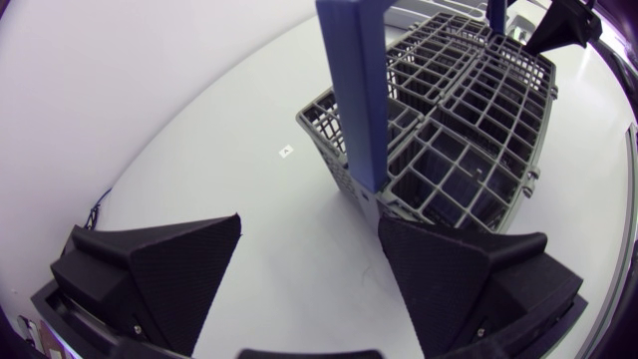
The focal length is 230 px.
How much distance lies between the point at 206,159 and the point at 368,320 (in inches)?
13.39

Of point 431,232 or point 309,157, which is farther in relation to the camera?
point 309,157

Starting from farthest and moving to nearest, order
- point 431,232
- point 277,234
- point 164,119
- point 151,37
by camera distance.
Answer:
point 164,119 → point 151,37 → point 277,234 → point 431,232

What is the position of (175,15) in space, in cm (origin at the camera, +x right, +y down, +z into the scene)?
(-31.4, -34.6, 37.8)

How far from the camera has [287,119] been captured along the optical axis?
0.344m

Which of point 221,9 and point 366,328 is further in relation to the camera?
point 221,9

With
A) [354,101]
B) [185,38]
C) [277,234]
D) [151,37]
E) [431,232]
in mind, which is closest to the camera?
[431,232]

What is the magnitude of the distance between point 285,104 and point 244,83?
0.158m

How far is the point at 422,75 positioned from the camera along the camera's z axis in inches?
5.61

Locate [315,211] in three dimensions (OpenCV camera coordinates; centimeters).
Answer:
(0.6, 5.4, 24.4)

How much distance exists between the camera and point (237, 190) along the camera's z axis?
0.983 feet

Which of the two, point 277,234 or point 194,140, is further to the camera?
point 194,140

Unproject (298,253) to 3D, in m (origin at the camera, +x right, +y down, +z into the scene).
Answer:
(-0.012, 0.096, 0.224)

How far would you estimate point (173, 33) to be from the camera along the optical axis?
0.403 meters

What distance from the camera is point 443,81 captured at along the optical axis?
0.432 feet

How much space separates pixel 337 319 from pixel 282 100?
13.13 inches

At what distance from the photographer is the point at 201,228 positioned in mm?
75

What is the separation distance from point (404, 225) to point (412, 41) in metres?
0.164

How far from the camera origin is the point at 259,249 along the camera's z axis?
9.47 inches

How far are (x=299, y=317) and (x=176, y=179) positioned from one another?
321mm

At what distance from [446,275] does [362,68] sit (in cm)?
7.2

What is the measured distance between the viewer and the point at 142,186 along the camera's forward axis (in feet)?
1.334

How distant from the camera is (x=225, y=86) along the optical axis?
1.603 feet
